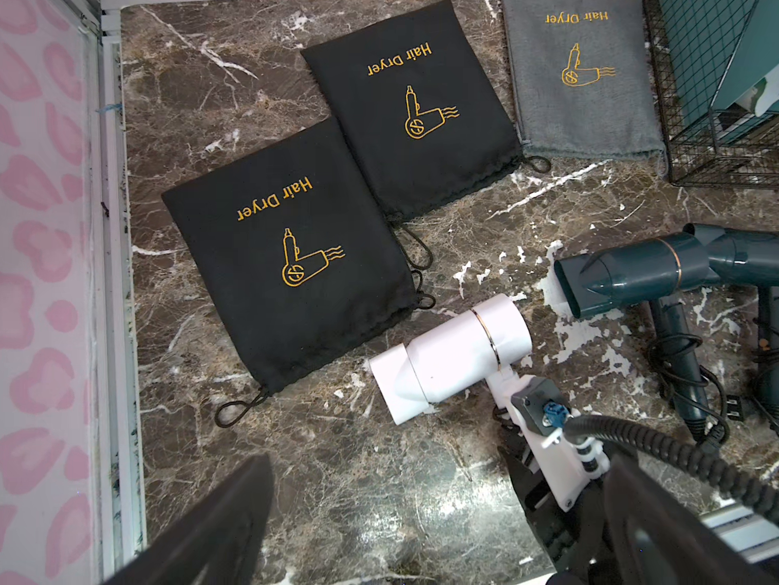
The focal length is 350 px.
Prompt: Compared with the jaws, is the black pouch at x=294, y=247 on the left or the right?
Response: Should be left.

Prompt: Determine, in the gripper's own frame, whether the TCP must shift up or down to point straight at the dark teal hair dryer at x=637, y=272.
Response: Go down.

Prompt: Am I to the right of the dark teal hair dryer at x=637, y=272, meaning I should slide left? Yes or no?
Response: no

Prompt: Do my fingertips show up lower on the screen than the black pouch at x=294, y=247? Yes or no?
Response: Yes.

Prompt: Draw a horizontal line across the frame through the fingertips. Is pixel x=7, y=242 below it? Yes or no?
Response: No.

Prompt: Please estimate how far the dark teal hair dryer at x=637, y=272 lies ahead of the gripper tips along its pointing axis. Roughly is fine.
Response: 11 in in the pointing direction.

